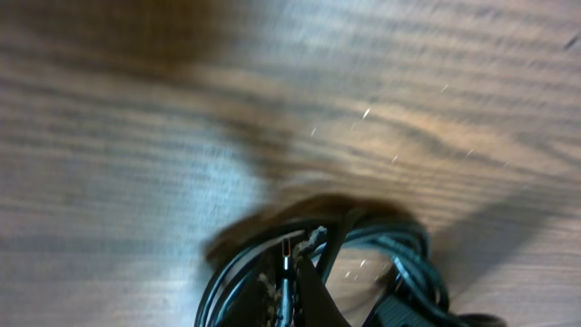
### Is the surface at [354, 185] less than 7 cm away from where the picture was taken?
No

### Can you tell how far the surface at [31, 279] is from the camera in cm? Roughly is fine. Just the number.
12

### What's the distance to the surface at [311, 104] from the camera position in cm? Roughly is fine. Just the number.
10

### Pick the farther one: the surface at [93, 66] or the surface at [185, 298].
surface at [185, 298]

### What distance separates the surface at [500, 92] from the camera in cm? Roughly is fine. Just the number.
11

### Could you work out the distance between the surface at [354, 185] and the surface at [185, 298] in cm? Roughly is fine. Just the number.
10

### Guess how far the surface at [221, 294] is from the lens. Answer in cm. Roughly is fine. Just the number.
12

